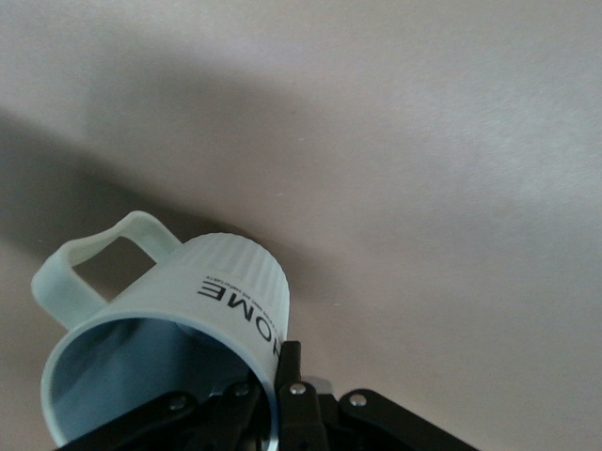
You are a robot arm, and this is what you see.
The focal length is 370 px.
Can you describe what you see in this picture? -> A white mug with dark lettering and a handle is held at its rim by black gripper fingers, against a plain greyish surface with a shadow across it.
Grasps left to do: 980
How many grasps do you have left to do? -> I have 980 grasps left to do.
What's the additional depth of the spot at 44,321 compared with the spot at 97,142? -> 3.9 cm
does the small side handle at 68,286 sit closer to the lens than the spot at 315,32 does -> yes
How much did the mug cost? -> Can't tell from the photo
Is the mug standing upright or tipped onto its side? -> Tipped onto its side
